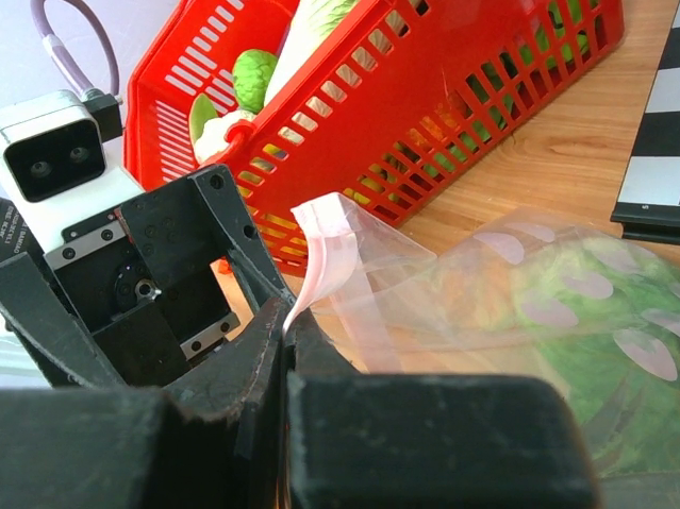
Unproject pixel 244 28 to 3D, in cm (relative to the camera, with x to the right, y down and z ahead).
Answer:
(-11.9, -28.0, 55.2)

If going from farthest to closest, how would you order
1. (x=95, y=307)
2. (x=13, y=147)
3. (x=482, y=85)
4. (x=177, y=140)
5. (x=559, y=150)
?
(x=177, y=140) → (x=559, y=150) → (x=482, y=85) → (x=95, y=307) → (x=13, y=147)

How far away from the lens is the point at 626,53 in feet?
1.364

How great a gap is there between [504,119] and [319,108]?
0.192 meters

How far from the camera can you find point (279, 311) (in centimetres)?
12.9

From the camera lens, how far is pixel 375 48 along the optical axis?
317mm

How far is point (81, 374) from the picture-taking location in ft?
0.591

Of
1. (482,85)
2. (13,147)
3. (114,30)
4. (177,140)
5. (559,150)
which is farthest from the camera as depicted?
(114,30)

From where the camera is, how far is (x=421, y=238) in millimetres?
492

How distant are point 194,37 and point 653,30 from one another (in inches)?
18.66

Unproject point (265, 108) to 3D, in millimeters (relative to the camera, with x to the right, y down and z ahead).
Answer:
(-54, -104, 322)

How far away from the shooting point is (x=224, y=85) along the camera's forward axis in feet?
1.945

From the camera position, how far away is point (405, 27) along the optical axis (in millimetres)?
322

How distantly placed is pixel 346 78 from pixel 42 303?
24.7 centimetres

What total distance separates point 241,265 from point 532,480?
0.709 ft

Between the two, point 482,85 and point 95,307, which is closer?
point 95,307

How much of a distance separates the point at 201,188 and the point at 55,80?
612 mm

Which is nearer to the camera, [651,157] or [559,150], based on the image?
[651,157]

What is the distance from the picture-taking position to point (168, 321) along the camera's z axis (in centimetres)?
24.5

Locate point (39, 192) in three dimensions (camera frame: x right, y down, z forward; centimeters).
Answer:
(-14.3, -3.0, 20.6)

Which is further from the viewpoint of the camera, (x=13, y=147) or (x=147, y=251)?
(x=147, y=251)

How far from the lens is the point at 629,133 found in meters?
0.392

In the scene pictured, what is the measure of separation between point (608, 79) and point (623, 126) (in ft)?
0.174
